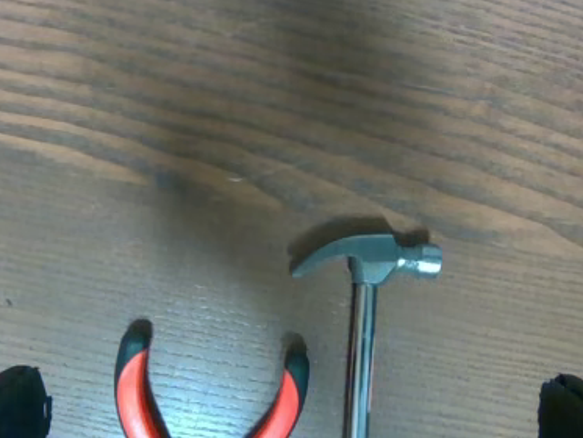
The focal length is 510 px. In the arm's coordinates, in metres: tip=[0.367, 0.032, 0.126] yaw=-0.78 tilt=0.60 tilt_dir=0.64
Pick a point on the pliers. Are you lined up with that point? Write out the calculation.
Pliers: pixel (147, 437)
Going straight down, the gripper lands at: (260, 335)
Gap right in the image: about -0.046 m
Gap up in the image: about -0.041 m
Image right, in the arm's axes = (cos(yaw), sin(yaw)) = (cos(-0.78), sin(-0.78)) = (0.711, -0.703)
Image up, in the arm's axes = (-sin(yaw), cos(yaw)) = (0.703, 0.711)
Move = gap right * image right + gap up * image up = -0.046 * (0.711, -0.703) + (-0.041) * (0.703, 0.711) = (-0.062, 0.003) m
New position = tip + move = (0.367, 0.032) + (-0.062, 0.003) = (0.305, 0.035) m
Distance to move = sqrt((-0.062)^2 + 0.003^2) = 0.062 m
Lined up (within 0.02 m)? 0.062 >= 0.02, so no
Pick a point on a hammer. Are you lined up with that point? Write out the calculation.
Hammer: pixel (377, 255)
Going straight down, the gripper lands at: (260, 335)
Gap right in the image: about 0.050 m
Gap up in the image: about 0.036 m
Image right, in the arm's axes = (cos(yaw), sin(yaw)) = (cos(-0.78), sin(-0.78)) = (0.711, -0.703)
Image up, in the arm's axes = (-sin(yaw), cos(yaw)) = (0.703, 0.711)
Move = gap right * image right + gap up * image up = 0.050 * (0.711, -0.703) + 0.036 * (0.703, 0.711) = (0.061, -0.010) m
New position = tip + move = (0.367, 0.032) + (0.061, -0.010) = (0.428, 0.022) m
Distance to move = sqrt(0.061^2 + (-0.010)^2) = 0.062 m
Lined up (within 0.02 m)? 0.062 >= 0.02, so no
